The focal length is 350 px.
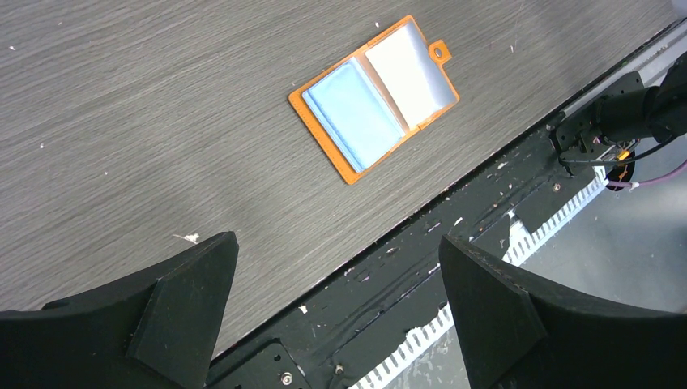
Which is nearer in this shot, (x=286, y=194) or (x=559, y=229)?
(x=286, y=194)

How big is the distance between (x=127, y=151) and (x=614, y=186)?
60.4 cm

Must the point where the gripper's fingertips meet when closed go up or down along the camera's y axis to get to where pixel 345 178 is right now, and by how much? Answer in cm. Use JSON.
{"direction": "up", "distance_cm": 3.5}

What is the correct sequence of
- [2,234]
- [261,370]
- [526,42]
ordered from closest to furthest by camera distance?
[2,234] < [261,370] < [526,42]

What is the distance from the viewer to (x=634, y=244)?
0.51 metres

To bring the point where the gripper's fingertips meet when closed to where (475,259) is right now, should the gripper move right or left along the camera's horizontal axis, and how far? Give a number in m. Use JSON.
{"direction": "right", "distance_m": 0.045}

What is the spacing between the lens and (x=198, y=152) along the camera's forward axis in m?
0.30

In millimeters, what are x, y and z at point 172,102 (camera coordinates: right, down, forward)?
(-143, -78, 292)

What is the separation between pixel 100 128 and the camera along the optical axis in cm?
27.3

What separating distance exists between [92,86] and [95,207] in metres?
0.10

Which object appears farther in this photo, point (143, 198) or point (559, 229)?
point (559, 229)

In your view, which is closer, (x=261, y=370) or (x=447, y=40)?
(x=261, y=370)

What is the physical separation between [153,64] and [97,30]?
0.148 feet

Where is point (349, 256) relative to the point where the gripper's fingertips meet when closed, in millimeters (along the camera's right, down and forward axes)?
(9, 42, 199)

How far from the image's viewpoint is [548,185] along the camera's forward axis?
1.463ft

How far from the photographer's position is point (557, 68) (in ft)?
1.50

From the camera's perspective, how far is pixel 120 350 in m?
0.07

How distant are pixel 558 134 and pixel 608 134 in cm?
7.8

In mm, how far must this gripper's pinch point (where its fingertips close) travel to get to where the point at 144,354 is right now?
84

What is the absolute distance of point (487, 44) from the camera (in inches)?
16.32

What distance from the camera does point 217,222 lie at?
304 millimetres

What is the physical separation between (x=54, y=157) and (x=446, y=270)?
0.29 metres

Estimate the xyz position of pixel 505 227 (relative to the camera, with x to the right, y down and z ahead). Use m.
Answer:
(0.195, 0.038, 0.419)

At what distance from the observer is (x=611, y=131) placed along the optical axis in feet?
1.49

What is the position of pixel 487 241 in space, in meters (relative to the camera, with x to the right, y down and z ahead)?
(0.168, 0.053, 0.408)

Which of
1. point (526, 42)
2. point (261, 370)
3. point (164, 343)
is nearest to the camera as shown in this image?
point (164, 343)

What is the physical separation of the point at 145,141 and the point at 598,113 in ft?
1.75
